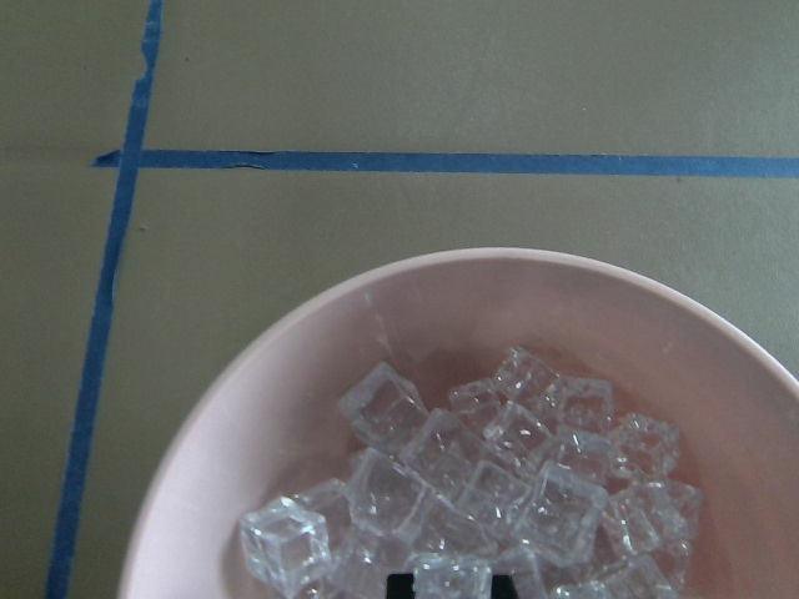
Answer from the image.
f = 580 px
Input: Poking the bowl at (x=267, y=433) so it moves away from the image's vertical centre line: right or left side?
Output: right
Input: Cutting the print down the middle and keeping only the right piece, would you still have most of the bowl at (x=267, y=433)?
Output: no
